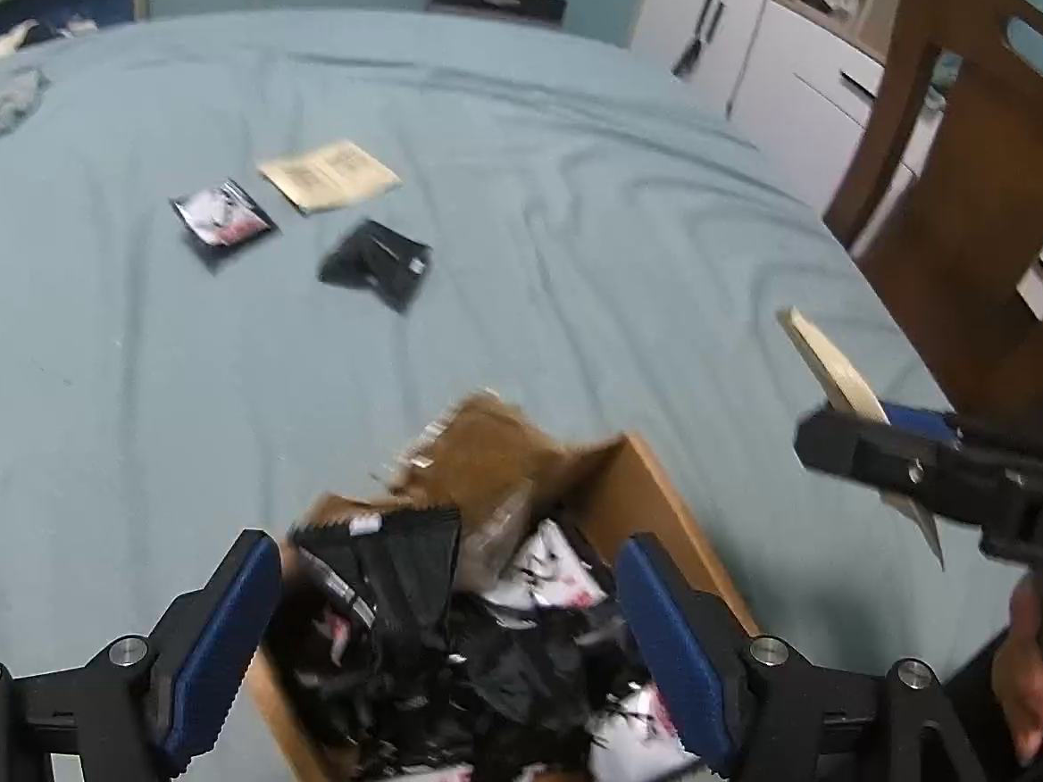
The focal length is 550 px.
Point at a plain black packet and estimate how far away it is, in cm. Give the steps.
Location: (379, 265)
Opposite edges: (336, 245), (420, 285)
Size in pixels = sqrt((420 - 336)^2 + (285 - 245)^2) = 93 px
Actual size ≈ 6.2 cm
Distance = focal length * actual size / size in pixels = 550 * 6.2 / 93 = 36.7 cm
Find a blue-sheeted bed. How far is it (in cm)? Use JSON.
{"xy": [100, 408], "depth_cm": 26.4}
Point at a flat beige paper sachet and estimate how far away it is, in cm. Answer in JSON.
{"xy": [328, 176], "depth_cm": 42.4}
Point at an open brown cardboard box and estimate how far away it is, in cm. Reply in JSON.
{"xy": [645, 497], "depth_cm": 22.4}
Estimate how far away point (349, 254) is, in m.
0.350
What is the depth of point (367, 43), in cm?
64.4
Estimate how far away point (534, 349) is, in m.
0.350
